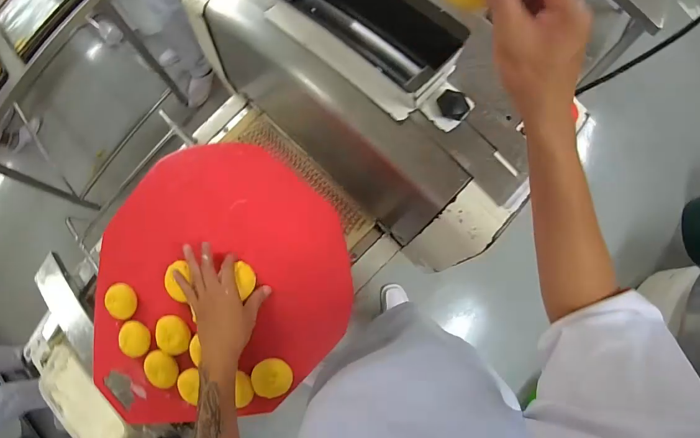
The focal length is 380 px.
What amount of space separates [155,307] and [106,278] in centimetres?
13.8

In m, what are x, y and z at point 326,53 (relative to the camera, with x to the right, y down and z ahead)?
(-0.029, -0.226, 0.485)

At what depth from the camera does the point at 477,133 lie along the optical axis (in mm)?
482

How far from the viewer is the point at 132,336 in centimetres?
49.7

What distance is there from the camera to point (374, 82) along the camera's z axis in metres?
0.479

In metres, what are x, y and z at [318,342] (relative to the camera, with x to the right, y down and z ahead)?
(-0.041, 0.166, 0.497)

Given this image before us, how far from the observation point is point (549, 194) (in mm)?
273

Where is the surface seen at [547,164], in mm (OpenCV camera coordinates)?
(146, -41, 253)

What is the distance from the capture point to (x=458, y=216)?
0.471 m

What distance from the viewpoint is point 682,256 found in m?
1.350

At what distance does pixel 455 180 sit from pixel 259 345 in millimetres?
334

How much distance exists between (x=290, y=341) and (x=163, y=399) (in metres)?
0.246

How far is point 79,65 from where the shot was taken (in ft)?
5.171

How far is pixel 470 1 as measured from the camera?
20.4cm

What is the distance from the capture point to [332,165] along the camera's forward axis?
0.677m
